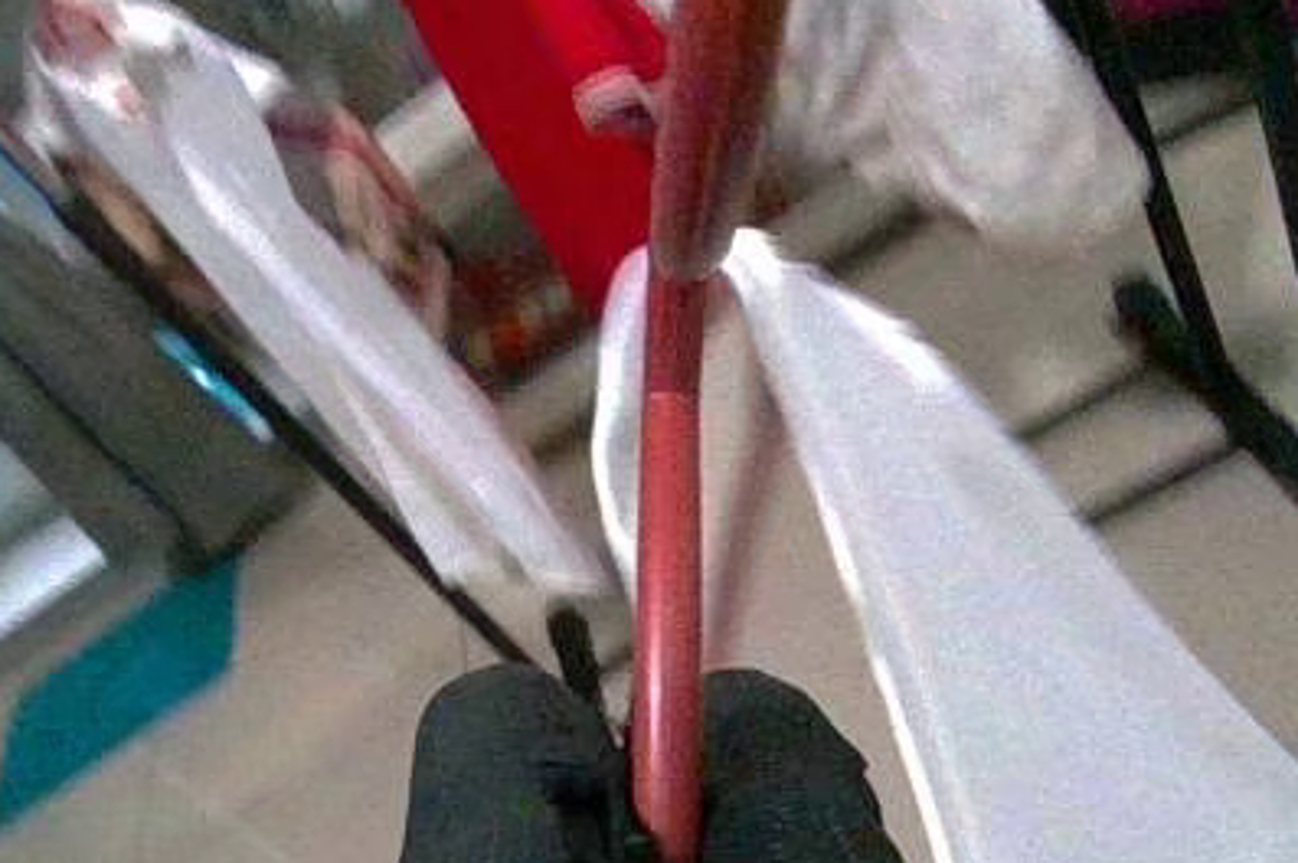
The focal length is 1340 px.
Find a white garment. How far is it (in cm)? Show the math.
Pixel: (161, 112)
Edge pixels: (98, 60), (593, 591)
Size in the image = √((593 - 98)² + (591 - 60)²) = 726 px
True size ≈ 55.0 cm
Depth = focal length × true size / size in the image = 1340 × 55.0 / 726 = 101.5 cm
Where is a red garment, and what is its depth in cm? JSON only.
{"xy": [514, 1], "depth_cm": 83.9}
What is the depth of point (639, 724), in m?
0.080
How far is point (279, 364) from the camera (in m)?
1.142
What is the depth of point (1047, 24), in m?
0.813
